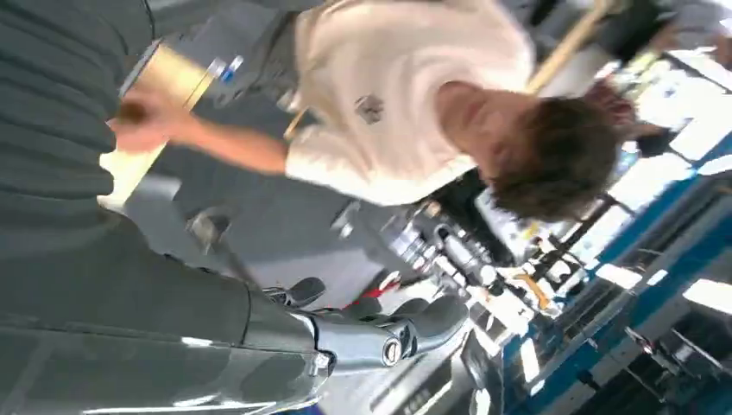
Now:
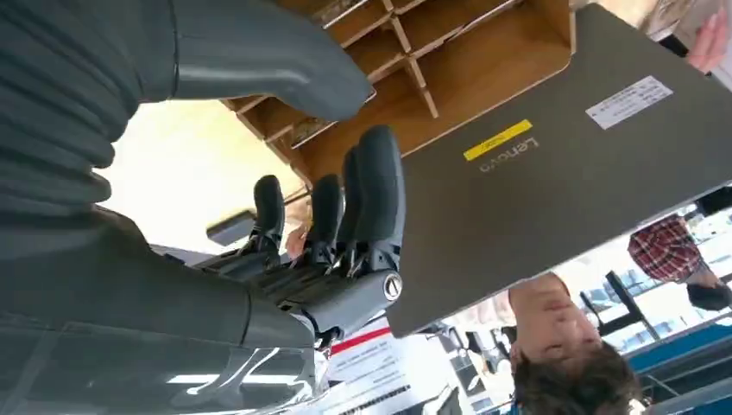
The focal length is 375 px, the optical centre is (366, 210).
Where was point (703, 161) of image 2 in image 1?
out of view
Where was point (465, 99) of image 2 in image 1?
out of view
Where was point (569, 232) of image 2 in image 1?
out of view
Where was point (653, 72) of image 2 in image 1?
out of view
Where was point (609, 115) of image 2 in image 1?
out of view
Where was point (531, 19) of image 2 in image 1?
out of view
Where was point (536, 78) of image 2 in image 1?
out of view
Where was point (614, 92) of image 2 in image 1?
out of view
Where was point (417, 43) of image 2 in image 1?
out of view
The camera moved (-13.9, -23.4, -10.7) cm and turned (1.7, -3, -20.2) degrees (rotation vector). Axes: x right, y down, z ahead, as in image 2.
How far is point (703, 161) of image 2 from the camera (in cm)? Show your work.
Same point in image 1: out of view, so can't triangulate
Estimated depth ≈ 30.0 cm
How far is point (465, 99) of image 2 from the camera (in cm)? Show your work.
Same point in image 1: out of view, so can't triangulate
Estimated depth ≈ 25.5 cm
